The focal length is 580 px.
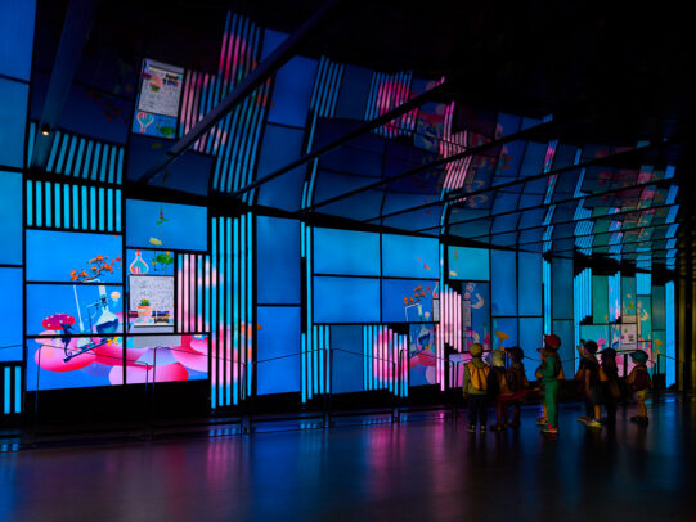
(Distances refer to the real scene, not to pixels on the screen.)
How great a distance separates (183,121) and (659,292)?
57.0ft

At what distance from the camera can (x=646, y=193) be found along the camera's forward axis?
9290 millimetres

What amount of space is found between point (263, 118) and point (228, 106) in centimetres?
391

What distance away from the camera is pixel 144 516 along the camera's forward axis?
179 inches

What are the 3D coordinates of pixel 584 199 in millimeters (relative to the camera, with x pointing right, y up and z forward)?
(4085, 1056, 10120)

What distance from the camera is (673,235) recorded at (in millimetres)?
13395

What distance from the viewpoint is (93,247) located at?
9.41 metres

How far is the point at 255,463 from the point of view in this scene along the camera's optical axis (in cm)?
648

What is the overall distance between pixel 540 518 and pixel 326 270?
7960 mm

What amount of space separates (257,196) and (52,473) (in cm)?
633

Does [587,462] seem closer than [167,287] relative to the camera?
Yes

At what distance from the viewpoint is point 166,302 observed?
10.0 m

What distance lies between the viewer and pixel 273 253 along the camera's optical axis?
11.4 meters

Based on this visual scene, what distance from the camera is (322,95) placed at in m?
9.79

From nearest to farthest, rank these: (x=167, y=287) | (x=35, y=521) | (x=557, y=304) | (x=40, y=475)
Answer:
(x=35, y=521) < (x=40, y=475) < (x=167, y=287) < (x=557, y=304)

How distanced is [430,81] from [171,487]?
4905mm

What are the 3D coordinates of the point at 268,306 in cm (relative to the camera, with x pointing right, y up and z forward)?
(-155, -88, 1120)

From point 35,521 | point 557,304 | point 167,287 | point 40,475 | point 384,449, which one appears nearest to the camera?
point 35,521

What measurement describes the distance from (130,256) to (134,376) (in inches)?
78.8

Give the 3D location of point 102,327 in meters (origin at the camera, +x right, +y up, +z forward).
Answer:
(-3.98, -1.07, 9.32)

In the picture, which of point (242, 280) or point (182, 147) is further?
point (242, 280)

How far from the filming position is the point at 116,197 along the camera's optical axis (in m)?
9.74
